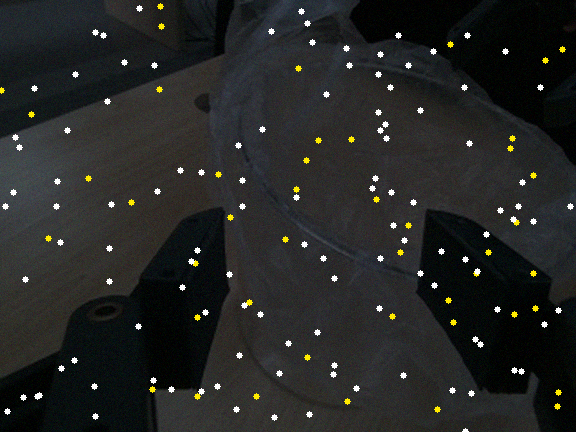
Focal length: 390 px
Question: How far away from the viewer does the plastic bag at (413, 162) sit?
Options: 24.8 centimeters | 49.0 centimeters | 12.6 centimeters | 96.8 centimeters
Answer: 24.8 centimeters

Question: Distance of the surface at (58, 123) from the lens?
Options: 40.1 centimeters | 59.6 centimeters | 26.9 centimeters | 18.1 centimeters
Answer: 40.1 centimeters

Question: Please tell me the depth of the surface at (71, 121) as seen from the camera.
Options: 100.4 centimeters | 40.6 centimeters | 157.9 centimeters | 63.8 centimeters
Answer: 40.6 centimeters

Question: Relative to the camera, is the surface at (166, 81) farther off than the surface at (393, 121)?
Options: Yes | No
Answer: Yes

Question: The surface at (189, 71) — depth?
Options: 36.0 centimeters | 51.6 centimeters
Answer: 51.6 centimeters

